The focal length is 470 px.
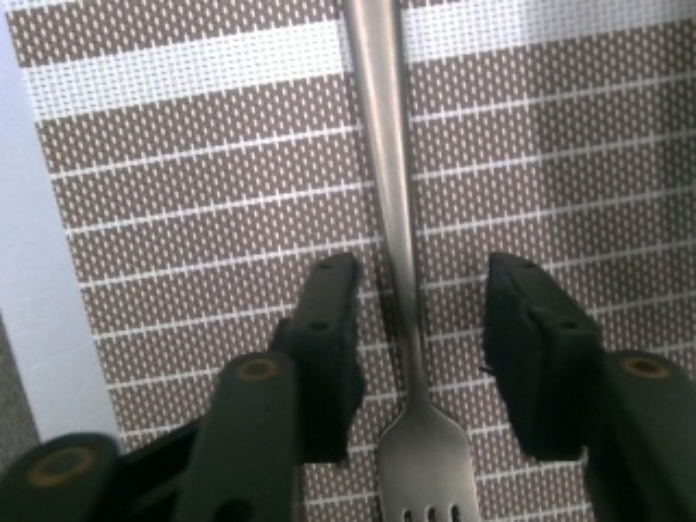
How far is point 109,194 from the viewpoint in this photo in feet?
0.361

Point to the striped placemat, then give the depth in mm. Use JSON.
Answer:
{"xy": [190, 185], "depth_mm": 109}

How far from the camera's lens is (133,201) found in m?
0.110

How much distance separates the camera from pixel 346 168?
0.352 ft

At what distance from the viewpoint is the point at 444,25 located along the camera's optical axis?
0.333ft

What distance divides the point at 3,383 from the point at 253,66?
947 millimetres

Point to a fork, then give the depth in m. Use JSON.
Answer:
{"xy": [399, 229], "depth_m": 0.105}

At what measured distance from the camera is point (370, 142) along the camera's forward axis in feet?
0.327

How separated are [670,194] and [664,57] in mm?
31

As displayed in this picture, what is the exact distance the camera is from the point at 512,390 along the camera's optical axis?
0.076 meters

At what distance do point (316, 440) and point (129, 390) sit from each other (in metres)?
0.066

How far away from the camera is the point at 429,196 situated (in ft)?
0.353

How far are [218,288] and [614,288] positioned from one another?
94 mm

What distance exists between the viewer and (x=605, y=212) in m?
0.106

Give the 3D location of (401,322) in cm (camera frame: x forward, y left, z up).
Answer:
(10.9, -1.3, -1.4)

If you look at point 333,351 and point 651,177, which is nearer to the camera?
point 333,351

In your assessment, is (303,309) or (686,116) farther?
(686,116)

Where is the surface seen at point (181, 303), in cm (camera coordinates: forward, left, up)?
(11.4, 3.9, -1.0)
